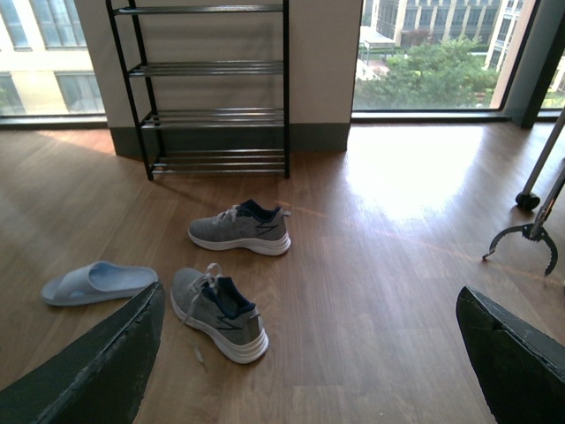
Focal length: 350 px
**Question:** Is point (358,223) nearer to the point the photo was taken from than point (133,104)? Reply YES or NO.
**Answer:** YES

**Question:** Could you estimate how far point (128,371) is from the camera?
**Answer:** 8.0 centimetres.

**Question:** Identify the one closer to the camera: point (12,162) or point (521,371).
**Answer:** Point (521,371) sits closer.

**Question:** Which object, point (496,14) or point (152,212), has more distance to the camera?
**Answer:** Point (496,14), by depth.

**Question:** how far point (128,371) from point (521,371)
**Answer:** Straight line: 8.7 centimetres.

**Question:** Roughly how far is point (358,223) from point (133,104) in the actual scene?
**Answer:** Close to 84.0 centimetres.

